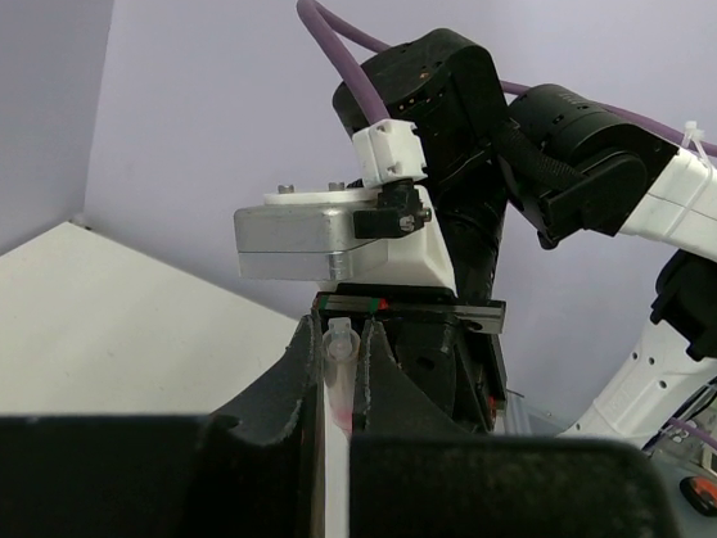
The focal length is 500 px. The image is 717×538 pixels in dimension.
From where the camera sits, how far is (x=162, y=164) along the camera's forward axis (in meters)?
0.771

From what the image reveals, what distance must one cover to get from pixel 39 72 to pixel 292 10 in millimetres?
316

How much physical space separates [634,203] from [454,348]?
15.2cm

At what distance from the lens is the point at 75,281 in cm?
67.9

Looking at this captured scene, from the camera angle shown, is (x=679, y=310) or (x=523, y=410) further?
(x=523, y=410)

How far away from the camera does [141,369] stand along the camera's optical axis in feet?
1.970

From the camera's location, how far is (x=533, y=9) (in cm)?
60.7

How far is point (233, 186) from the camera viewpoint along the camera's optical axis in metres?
0.770

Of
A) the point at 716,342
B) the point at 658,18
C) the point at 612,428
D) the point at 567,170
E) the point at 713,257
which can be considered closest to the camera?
the point at 567,170

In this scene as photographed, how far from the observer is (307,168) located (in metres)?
0.741

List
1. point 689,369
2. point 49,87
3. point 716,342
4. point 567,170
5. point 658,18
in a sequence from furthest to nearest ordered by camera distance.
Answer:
point 49,87, point 658,18, point 689,369, point 716,342, point 567,170

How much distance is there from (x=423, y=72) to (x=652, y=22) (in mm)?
541

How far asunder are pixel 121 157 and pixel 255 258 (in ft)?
2.341

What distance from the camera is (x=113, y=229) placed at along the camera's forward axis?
833mm

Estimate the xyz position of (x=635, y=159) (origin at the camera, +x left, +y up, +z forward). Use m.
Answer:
(-0.137, 0.054, 0.244)

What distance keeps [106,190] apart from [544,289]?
70.8 cm

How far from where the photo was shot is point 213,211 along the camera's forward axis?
0.793m

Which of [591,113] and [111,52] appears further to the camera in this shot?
[111,52]

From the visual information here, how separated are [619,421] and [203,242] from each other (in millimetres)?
638

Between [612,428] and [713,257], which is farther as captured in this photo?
[612,428]

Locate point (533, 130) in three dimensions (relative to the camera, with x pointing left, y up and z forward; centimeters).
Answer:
(-9.4, 7.4, 26.6)

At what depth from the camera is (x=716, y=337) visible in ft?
1.292

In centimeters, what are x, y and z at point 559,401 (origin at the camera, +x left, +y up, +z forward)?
(-34.9, -22.9, 85.9)
